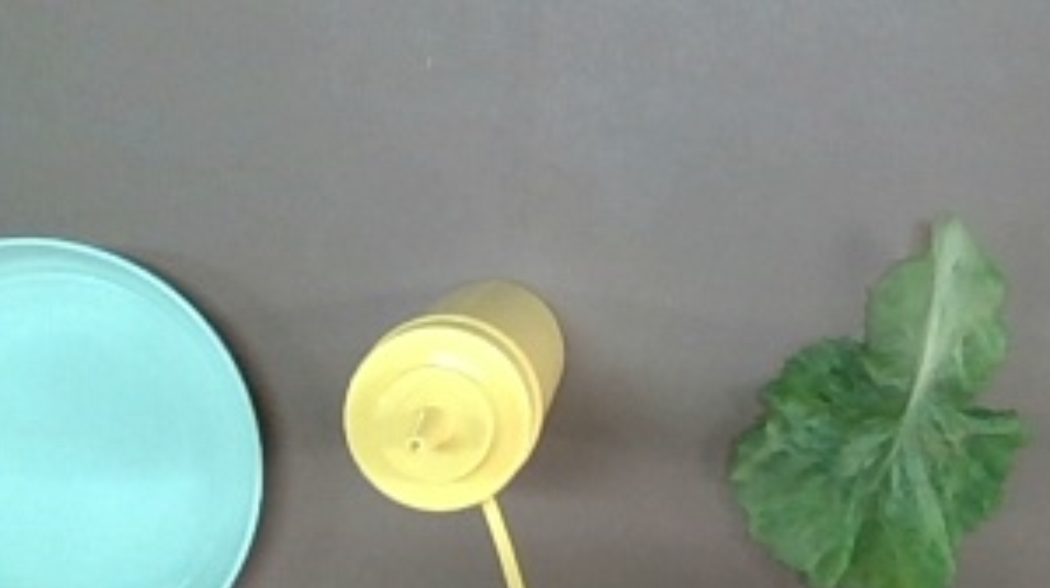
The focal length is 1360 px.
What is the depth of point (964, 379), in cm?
58.6
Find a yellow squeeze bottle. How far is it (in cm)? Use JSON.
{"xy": [453, 393], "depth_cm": 42.9}
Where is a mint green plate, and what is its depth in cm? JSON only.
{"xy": [40, 435], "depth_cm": 60.1}
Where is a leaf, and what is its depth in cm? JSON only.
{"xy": [873, 463], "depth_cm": 58.4}
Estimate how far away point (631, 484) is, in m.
0.607
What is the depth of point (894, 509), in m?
0.586
